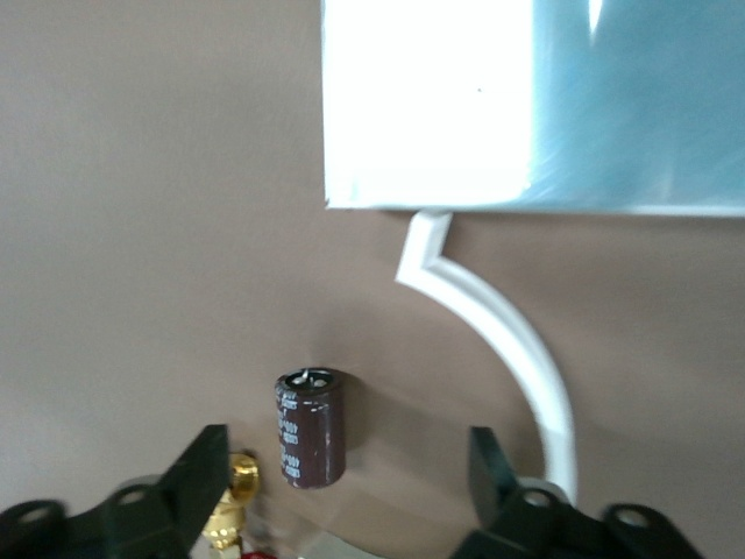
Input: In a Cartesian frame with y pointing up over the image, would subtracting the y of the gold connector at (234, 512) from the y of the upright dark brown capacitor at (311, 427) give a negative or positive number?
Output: positive
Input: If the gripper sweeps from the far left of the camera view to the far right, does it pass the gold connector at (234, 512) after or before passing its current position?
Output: before
